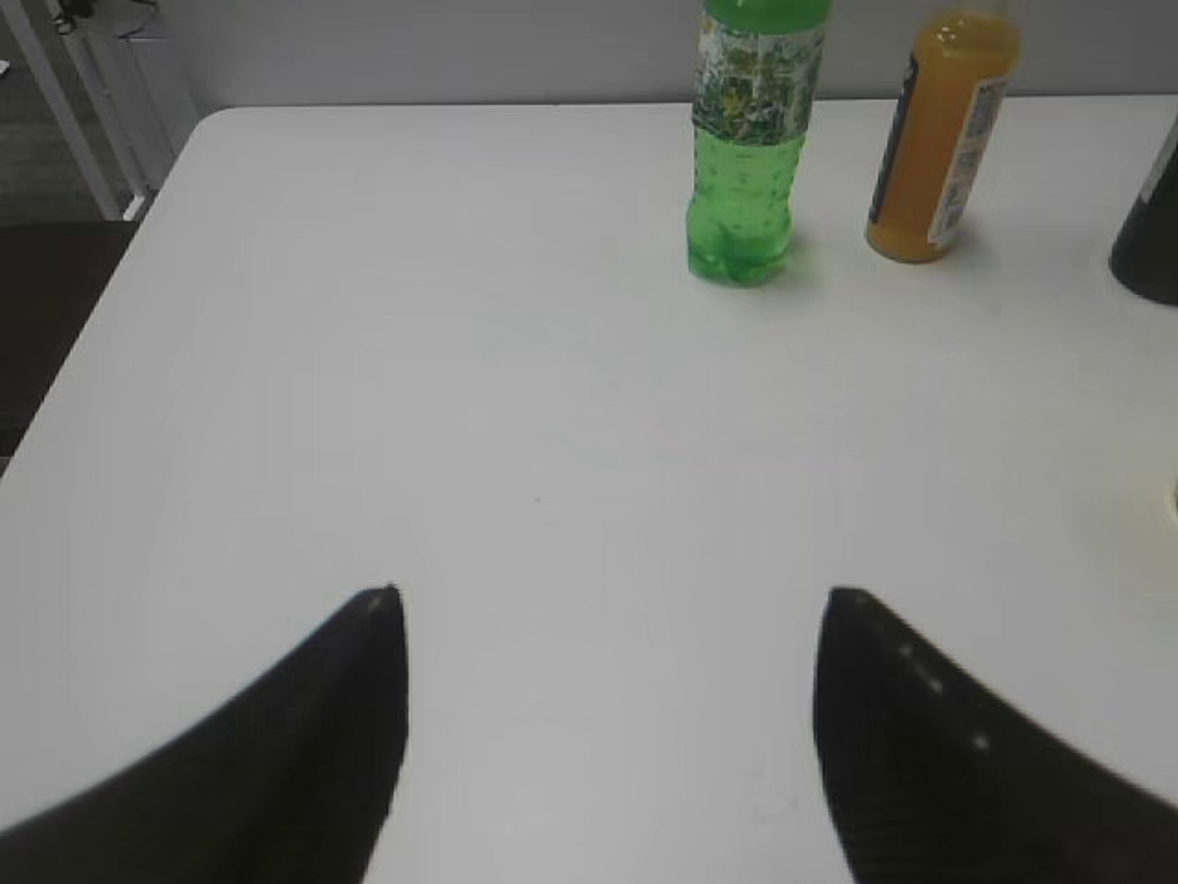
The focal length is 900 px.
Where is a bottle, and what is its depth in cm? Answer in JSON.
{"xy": [759, 45], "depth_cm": 44.2}
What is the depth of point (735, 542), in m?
0.417
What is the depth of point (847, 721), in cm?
10.7
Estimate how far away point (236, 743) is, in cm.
8.1
